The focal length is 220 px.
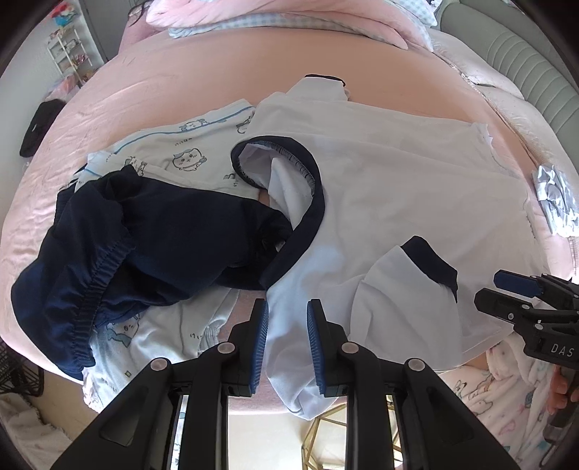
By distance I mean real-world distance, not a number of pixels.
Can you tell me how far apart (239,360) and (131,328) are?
11.9 centimetres

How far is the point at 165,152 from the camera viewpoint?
0.207 metres

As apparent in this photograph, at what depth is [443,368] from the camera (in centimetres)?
12.4

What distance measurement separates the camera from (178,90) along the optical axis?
0.939 feet

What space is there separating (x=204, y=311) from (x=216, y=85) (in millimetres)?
352

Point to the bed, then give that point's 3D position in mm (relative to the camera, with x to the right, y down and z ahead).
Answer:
(180, 94), at (-182, -262, 280)

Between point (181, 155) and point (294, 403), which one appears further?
point (181, 155)

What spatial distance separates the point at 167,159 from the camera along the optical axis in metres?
0.204

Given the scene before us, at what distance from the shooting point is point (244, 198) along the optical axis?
0.570 feet

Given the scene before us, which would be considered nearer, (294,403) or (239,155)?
(294,403)

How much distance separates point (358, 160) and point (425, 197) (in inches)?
3.23

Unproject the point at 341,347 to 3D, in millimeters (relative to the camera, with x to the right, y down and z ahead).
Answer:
(20, 38, 78)

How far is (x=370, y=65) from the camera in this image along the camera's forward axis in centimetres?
33.2

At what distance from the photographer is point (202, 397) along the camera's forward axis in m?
0.052

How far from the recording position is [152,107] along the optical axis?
270 mm

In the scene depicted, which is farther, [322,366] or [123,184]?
[123,184]

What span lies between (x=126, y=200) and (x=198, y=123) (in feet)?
0.521

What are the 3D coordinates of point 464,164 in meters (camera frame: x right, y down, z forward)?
(0.253, -0.121, 0.229)
